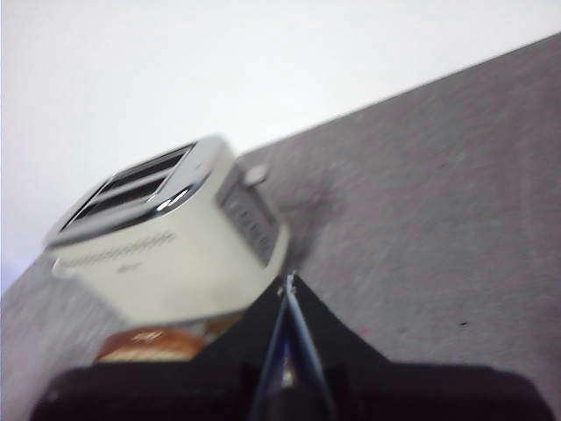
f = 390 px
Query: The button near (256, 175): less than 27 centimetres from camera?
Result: No.
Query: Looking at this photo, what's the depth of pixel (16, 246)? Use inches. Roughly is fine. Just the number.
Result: 46
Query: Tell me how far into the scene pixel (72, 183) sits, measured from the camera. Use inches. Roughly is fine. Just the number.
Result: 41
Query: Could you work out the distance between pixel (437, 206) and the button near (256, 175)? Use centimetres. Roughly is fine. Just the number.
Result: 21
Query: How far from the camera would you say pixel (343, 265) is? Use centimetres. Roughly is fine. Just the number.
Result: 46
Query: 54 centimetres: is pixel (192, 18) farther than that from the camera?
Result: Yes.
